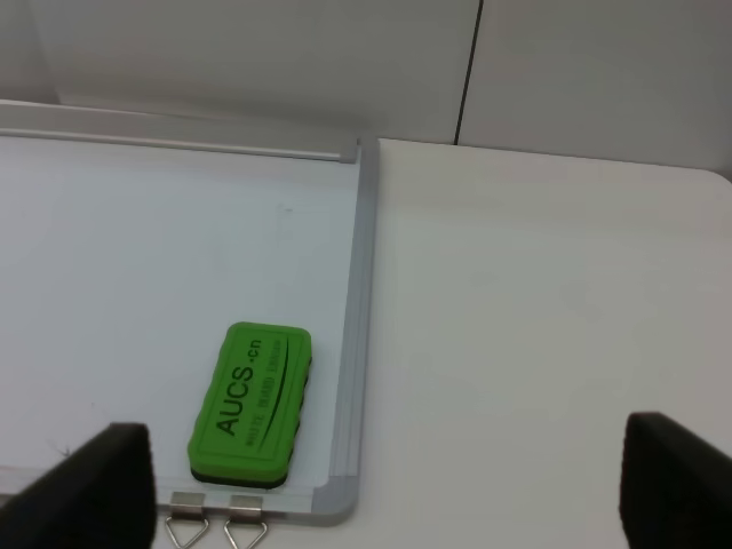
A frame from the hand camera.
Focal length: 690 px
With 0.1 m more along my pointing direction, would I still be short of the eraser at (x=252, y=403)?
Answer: Yes
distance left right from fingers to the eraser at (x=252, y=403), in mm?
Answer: Left 65 mm
